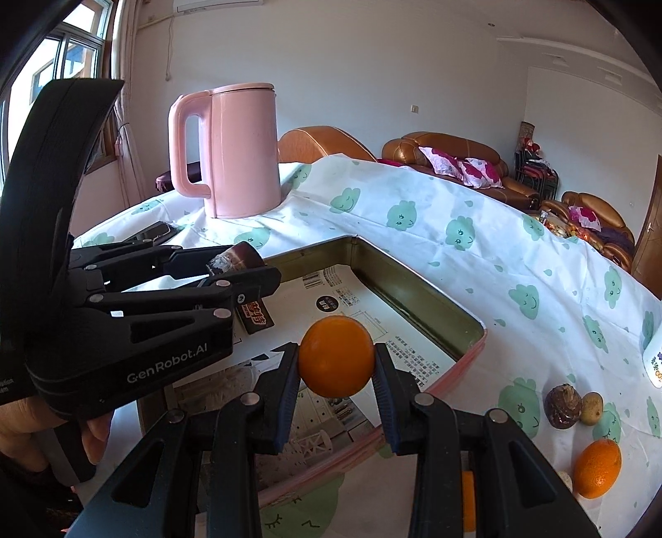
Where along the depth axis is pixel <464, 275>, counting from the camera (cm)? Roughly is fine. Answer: The camera is 27 cm from pixel <464, 275>.
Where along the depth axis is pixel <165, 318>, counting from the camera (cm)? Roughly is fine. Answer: The camera is 7 cm from pixel <165, 318>.
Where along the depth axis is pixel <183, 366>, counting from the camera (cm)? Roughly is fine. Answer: The camera is 7 cm from pixel <183, 366>.
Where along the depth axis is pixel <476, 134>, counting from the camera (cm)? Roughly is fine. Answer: The camera is 269 cm from pixel <476, 134>.
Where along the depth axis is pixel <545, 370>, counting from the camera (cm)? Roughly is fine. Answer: The camera is 16 cm from pixel <545, 370>.
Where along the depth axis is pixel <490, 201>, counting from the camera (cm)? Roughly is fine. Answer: The camera is 32 cm from pixel <490, 201>.
